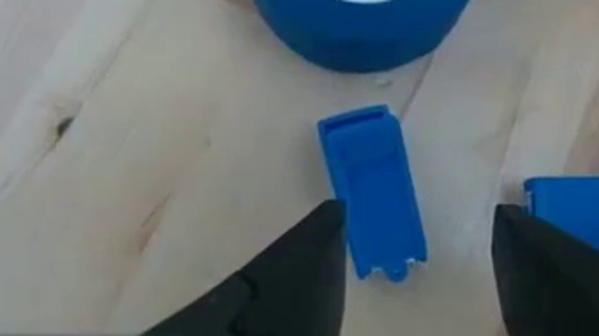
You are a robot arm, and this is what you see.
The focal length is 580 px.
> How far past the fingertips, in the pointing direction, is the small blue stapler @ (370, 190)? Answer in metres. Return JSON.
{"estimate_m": 0.017}
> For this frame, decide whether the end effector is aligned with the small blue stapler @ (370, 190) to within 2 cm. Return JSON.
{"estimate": true}
